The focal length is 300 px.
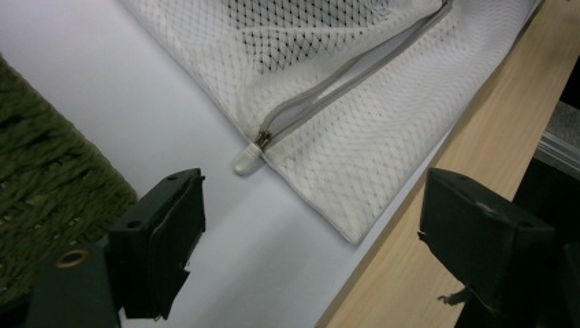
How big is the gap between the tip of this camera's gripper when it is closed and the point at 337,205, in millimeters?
57

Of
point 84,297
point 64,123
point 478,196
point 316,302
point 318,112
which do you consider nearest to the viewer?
point 84,297

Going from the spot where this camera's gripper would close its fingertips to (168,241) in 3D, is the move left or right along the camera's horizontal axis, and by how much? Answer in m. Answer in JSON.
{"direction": "left", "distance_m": 0.041}

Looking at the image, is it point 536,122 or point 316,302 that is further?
point 536,122

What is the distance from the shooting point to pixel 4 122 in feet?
0.287

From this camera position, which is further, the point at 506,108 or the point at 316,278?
the point at 506,108

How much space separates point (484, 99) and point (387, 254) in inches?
6.46

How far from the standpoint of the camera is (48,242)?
0.125 meters

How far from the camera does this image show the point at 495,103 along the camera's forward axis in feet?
0.781

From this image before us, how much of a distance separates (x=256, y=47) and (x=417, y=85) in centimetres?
12.3

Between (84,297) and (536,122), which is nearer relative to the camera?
(84,297)

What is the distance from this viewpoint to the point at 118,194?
14.1 cm

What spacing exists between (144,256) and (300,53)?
0.194 meters

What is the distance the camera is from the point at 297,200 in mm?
172

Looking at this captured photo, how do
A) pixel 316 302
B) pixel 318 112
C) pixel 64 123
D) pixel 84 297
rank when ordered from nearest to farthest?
1. pixel 84 297
2. pixel 64 123
3. pixel 316 302
4. pixel 318 112

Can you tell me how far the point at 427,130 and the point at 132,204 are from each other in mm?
179

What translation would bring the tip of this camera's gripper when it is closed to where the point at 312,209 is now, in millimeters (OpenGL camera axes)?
(3, -19, -57)

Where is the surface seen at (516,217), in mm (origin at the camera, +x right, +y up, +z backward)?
(51, -12, -66)

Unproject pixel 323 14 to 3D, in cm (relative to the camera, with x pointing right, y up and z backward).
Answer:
(2.6, 11.8, -23.3)

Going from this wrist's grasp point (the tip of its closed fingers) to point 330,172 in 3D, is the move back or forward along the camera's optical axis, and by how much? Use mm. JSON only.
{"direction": "forward", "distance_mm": 61}

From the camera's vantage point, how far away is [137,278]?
68mm

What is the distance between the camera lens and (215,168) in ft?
0.587

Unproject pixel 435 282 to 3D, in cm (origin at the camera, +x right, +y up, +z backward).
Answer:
(7.9, -6.4, -16.0)

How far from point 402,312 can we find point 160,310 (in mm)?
127

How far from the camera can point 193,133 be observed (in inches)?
7.48

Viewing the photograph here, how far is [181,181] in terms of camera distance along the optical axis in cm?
9.1

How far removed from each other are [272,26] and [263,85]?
64mm
